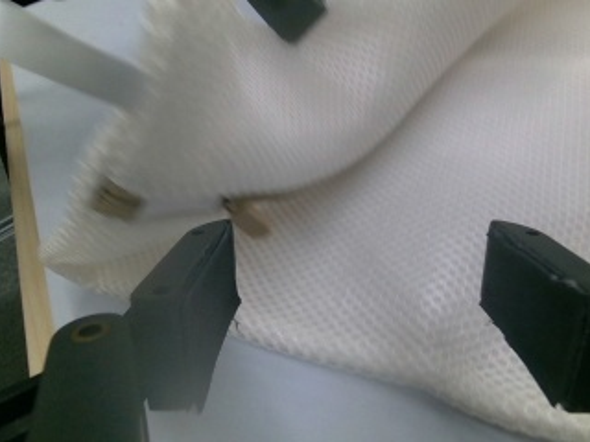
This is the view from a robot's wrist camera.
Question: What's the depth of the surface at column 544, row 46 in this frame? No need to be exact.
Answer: 22cm

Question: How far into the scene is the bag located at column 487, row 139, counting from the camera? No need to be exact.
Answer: 20cm

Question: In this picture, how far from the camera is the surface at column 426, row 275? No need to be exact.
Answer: 16cm

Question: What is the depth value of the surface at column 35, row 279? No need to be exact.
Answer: 22cm

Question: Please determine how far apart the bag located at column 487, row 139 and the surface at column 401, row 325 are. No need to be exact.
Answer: 11cm

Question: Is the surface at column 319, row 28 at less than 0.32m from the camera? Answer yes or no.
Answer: yes

